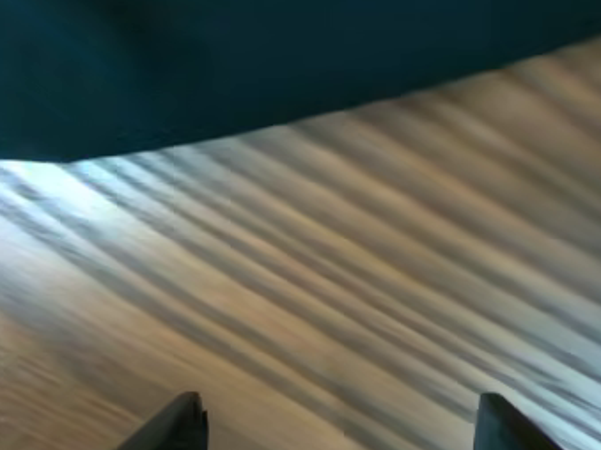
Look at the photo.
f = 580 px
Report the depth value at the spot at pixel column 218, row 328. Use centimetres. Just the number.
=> 14.3
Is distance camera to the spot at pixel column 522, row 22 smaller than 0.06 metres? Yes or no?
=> No
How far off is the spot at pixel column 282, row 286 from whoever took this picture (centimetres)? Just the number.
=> 13.5
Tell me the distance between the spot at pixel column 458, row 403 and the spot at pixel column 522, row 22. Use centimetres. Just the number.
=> 8.8
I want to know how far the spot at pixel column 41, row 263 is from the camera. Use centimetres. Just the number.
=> 14.8
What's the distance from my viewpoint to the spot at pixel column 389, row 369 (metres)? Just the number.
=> 0.137
